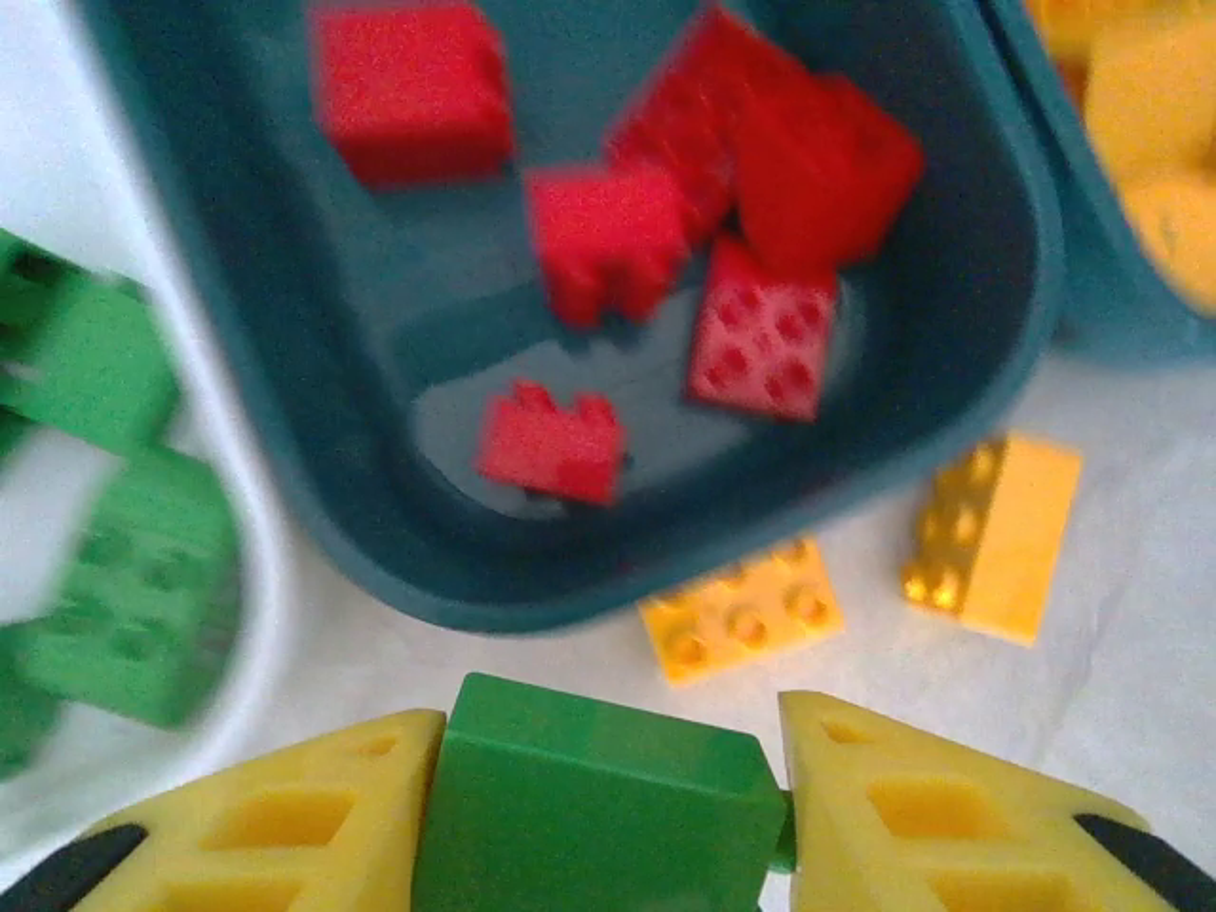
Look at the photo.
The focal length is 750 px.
Suppose the yellow lego located at (x=990, y=531) is centered in the frame; which way should the camera turn to center the green lego located at (x=572, y=802) instead, left or right? -> left
Compared with the red lego located at (x=411, y=80), which side edge of the frame is the yellow lego located at (x=990, y=531) closer to, right or left? -> right
Which of the green lego located at (x=572, y=802) or the red lego located at (x=411, y=80) would a ball rolled straight from the camera at constant speed take longer to hit, if aimed at each in turn? -> the red lego
Would shoving the red lego located at (x=411, y=80) leftward bring it closer to the middle of the picture? -> no
A horizontal line sweeps down the photo from the top edge. Which of the green lego located at (x=572, y=802) or the red lego located at (x=411, y=80) does it touch first? -> the red lego
